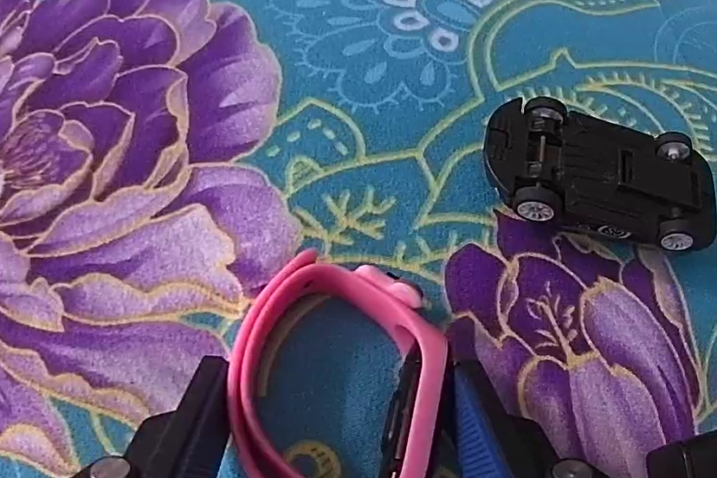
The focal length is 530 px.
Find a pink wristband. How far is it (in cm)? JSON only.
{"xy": [390, 301], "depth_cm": 12.5}
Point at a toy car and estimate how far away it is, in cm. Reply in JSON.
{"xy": [567, 169], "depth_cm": 13.2}
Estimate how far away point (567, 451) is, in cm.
11.6
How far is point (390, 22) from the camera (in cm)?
17.8
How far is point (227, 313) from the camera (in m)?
0.129
